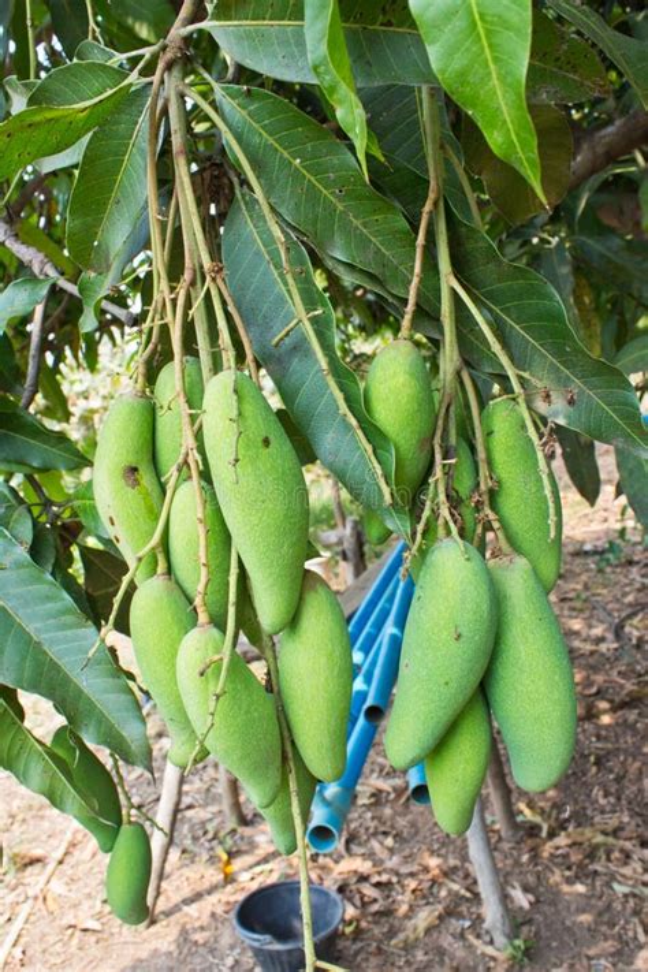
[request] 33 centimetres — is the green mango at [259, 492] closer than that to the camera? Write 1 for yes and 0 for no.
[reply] 0
